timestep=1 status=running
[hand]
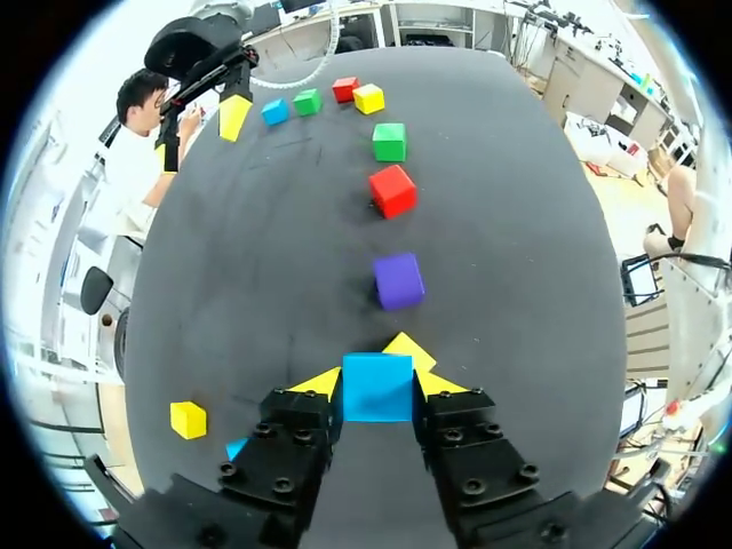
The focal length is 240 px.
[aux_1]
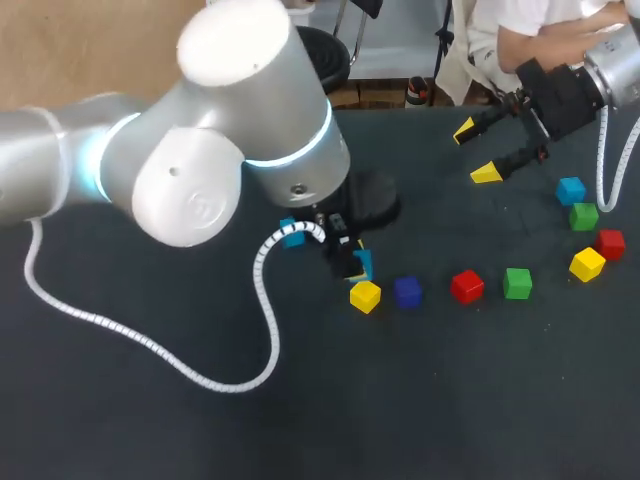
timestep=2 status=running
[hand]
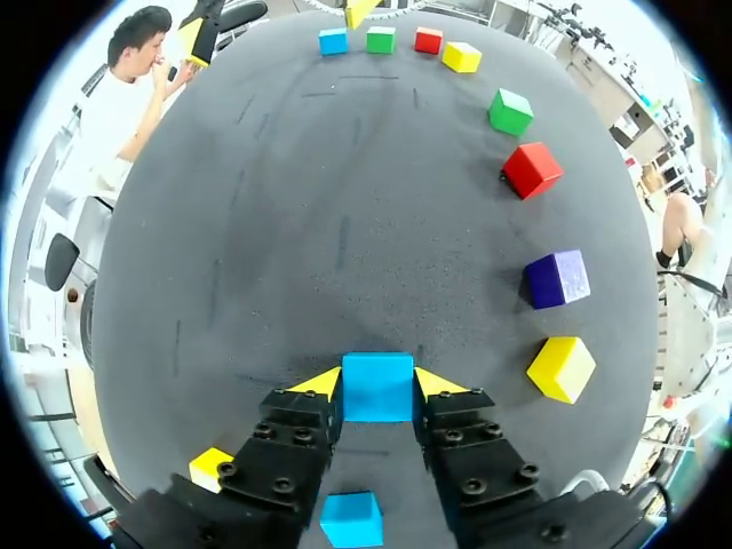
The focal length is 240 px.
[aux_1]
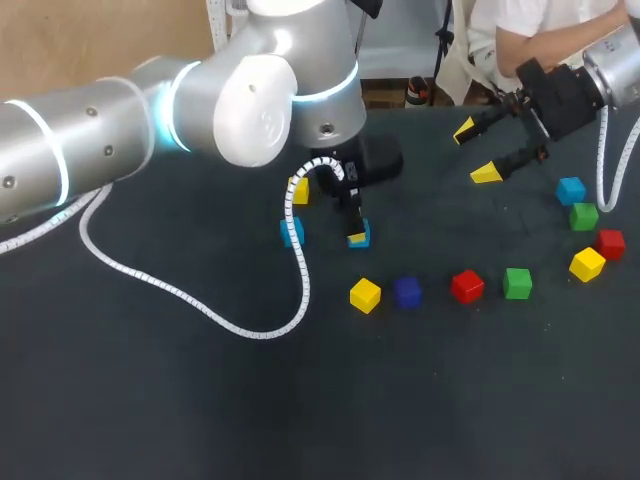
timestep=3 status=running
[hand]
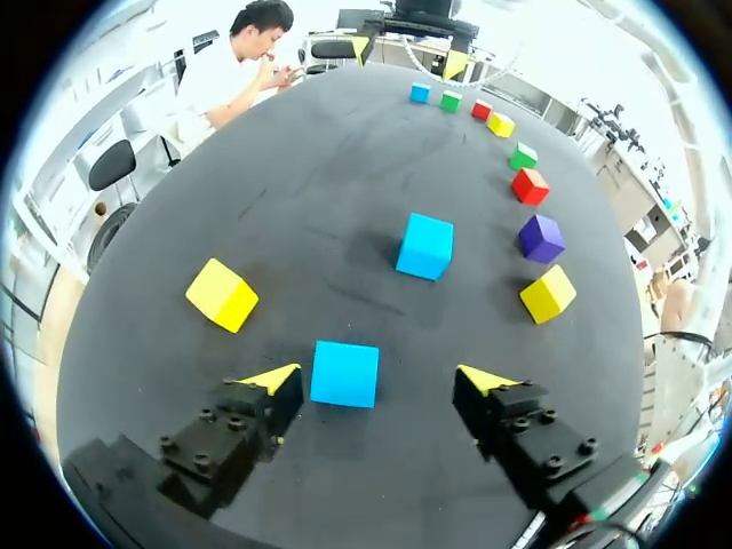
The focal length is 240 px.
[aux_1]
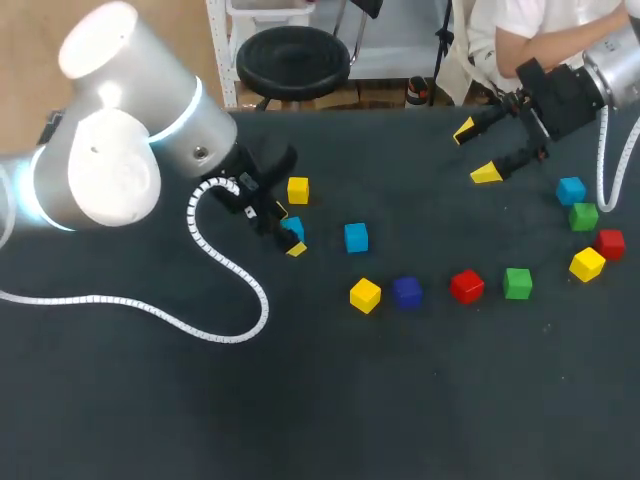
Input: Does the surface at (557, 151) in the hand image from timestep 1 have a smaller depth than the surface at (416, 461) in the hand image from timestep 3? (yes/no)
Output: No
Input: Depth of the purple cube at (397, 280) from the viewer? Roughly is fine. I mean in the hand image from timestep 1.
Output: 0.16 metres
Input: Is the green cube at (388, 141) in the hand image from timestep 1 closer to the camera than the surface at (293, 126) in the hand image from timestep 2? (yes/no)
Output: No
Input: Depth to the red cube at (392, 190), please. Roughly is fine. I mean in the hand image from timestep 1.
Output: 0.19 metres
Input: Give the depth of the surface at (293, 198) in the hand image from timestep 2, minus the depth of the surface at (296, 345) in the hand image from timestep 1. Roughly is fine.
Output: -0.04 metres
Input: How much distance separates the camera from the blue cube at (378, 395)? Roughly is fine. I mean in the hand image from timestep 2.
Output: 0.10 metres
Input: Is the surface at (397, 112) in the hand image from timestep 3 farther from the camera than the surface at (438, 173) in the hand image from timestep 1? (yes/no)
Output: Yes
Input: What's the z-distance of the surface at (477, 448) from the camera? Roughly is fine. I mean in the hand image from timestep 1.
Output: 0.05 metres
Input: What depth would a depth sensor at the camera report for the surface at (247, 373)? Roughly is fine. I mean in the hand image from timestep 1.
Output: 0.19 metres
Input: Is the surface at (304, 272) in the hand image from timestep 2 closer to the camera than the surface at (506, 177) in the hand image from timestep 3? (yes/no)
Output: Yes
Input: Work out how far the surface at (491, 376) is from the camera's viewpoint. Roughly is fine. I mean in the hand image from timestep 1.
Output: 0.16 metres
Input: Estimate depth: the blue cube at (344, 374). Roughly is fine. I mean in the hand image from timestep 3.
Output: 0.11 metres
